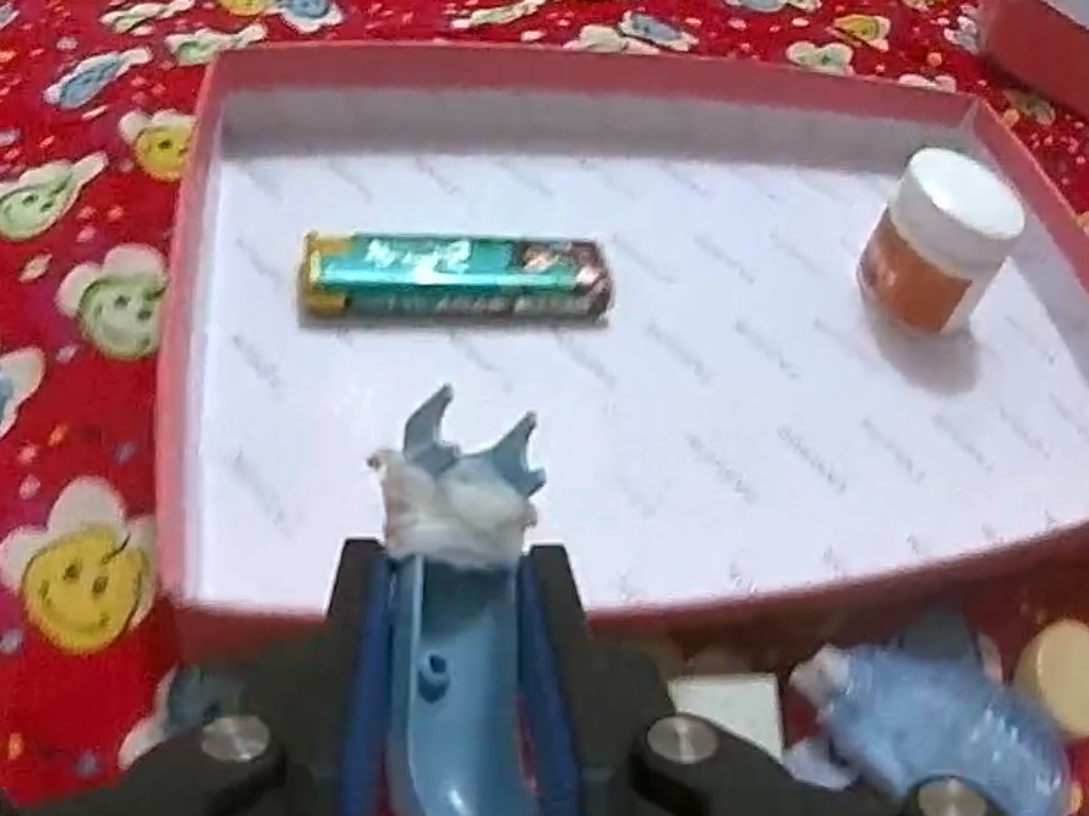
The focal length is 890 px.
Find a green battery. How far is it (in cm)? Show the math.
Position in the image: (354, 276)
Edges: (299, 273), (611, 280)
Apparent span = √((611 − 299)² + (280 − 273)²) = 312 px
Actual span ≈ 8.0 cm
Depth = focal length × actual span ÷ apparent span = 890 × 8.0 ÷ 312 = 22.8 cm
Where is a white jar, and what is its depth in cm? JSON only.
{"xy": [949, 224], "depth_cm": 21.5}
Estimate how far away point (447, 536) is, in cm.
11.9
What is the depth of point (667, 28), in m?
0.378
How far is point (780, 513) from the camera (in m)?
0.198
